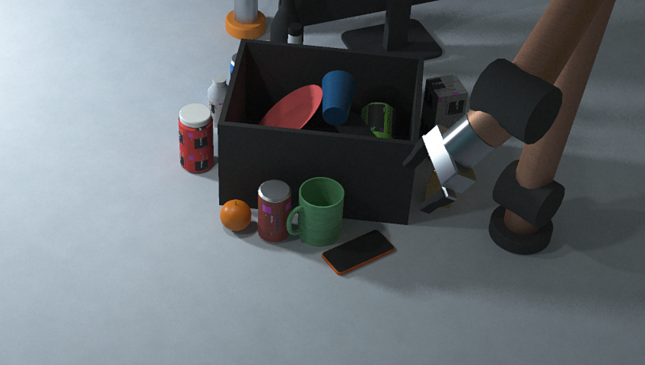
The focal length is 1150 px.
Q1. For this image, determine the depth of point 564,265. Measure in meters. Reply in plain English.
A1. The distance between the lens and point 564,265 is 2.35 meters.

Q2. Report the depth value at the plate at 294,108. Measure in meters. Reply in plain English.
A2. The z-distance from the camera to the plate at 294,108 is 2.51 meters.

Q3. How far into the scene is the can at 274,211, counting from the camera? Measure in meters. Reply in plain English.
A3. The camera is separated from the can at 274,211 by 2.30 meters.

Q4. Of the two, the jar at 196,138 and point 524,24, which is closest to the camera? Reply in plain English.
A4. Between the jar at 196,138 and point 524,24, the one that comes first in depth is the jar at 196,138.

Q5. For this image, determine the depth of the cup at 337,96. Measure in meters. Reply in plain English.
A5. Measured from the camera, the cup at 337,96 is 2.39 meters away.

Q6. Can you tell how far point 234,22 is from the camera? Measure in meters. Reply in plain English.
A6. The z-distance from the camera to point 234,22 is 2.88 meters.

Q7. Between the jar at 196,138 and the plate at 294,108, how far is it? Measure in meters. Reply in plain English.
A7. A straight line from the plate at 294,108 to the jar at 196,138 would be 0.23 meters long.

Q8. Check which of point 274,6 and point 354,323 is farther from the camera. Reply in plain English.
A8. In this photo, of point 274,6 and point 354,323, the more distant one is point 274,6.

